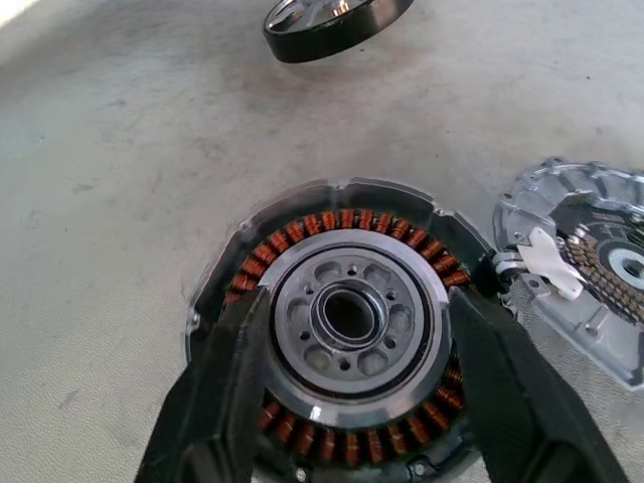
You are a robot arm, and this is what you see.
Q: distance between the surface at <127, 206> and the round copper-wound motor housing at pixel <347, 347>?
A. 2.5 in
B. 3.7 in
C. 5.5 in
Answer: C
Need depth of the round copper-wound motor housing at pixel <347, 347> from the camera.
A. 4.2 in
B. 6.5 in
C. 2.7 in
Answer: A
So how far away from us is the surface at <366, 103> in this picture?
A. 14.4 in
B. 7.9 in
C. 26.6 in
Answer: B
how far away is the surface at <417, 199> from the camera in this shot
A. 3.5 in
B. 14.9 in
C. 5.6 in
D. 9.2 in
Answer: C
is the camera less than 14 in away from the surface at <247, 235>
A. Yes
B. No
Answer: A
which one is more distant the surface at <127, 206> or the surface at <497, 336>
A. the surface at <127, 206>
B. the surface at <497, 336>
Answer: A
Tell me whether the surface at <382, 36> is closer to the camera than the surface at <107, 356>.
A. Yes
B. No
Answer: B
